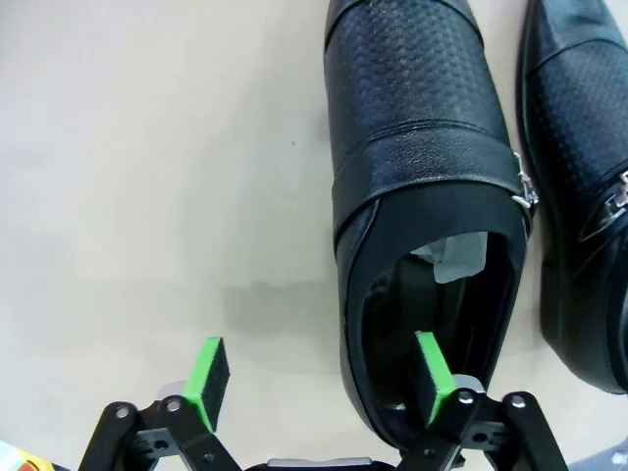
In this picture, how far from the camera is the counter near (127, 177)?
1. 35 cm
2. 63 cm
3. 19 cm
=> 3
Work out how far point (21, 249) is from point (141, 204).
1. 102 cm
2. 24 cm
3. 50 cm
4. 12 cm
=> 4
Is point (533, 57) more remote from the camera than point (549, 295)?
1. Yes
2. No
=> 2
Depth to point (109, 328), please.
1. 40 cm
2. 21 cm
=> 2
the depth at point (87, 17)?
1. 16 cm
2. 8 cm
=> 1
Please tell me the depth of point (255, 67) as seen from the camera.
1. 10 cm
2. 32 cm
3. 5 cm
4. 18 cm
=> 4
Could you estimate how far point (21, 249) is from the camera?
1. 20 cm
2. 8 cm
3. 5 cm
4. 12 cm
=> 1
